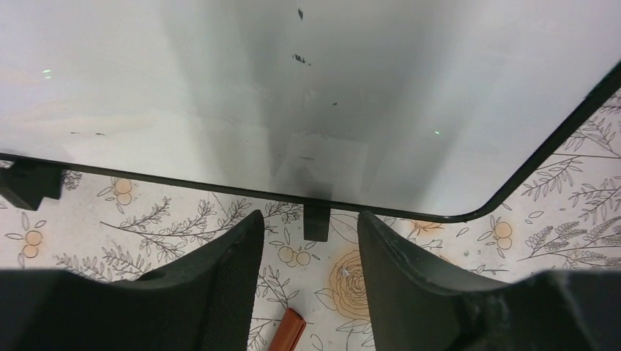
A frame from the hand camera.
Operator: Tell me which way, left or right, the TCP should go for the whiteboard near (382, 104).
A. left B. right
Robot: B
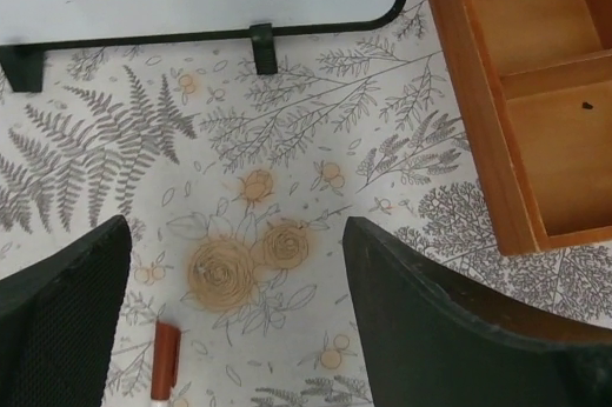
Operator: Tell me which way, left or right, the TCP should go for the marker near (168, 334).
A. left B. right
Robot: A
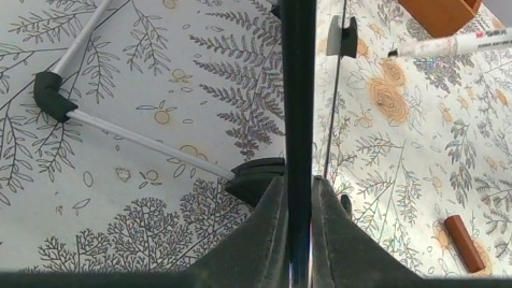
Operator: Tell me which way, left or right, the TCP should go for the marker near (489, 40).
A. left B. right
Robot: B
